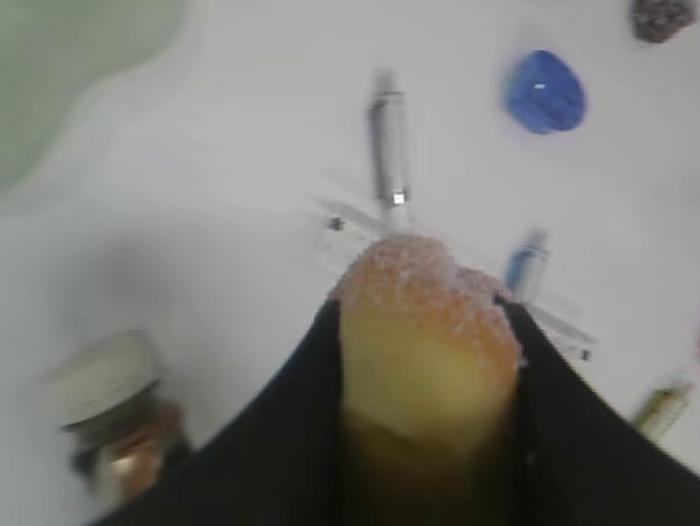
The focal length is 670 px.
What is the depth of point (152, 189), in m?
0.262
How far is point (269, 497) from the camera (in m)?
0.065
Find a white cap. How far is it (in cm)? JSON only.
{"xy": [118, 368], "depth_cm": 22.1}
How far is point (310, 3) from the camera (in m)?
0.300
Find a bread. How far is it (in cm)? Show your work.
Pixel: (430, 351)
Edge pixels: (344, 384), (516, 376)
Span in the image = √((516 - 344)² + (384 - 376)²) = 172 px
True span ≈ 2.4 cm
Depth = focal length · true span / span in the image = 670 · 2.4 / 172 = 9.3 cm
